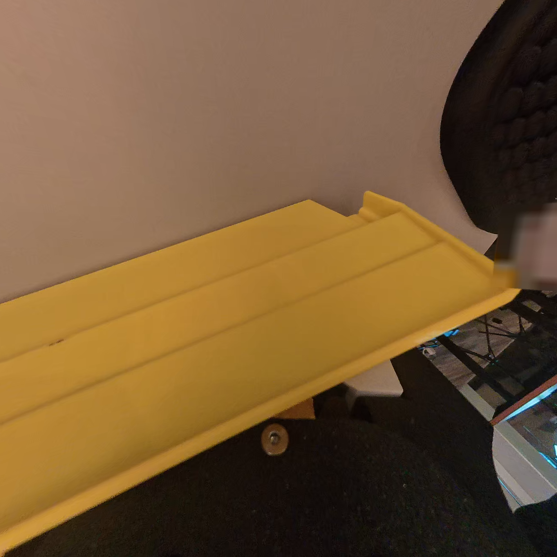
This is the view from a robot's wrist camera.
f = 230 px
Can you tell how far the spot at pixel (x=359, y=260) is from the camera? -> 8.1 cm
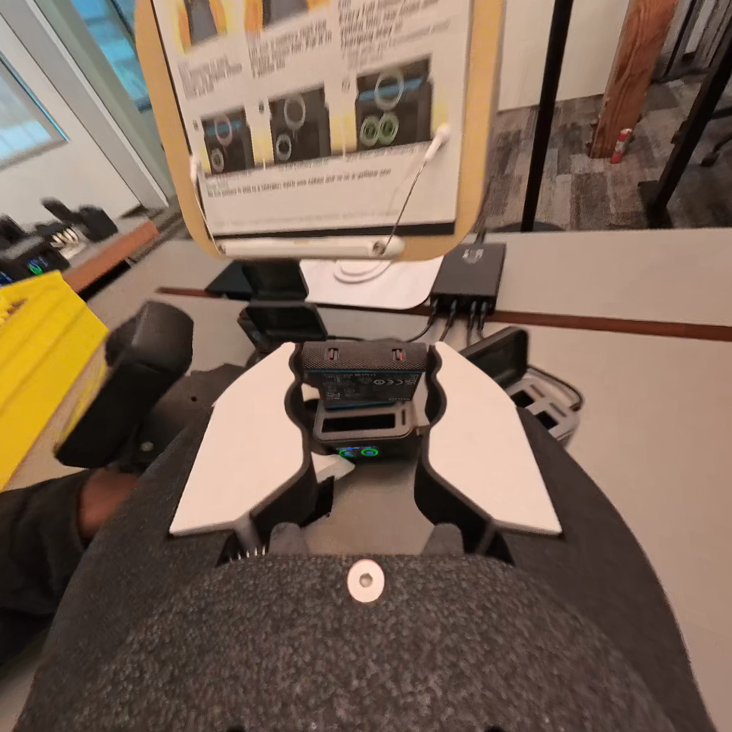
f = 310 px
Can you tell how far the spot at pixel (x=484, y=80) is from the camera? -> 20.8 cm
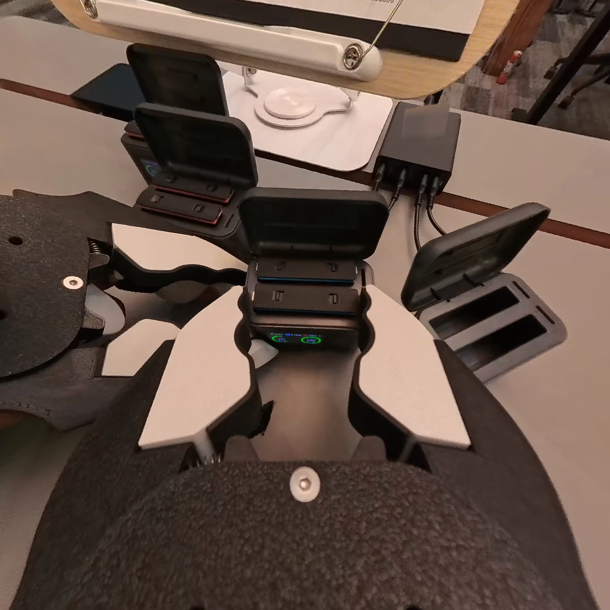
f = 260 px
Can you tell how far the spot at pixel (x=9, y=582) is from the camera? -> 12.7 cm
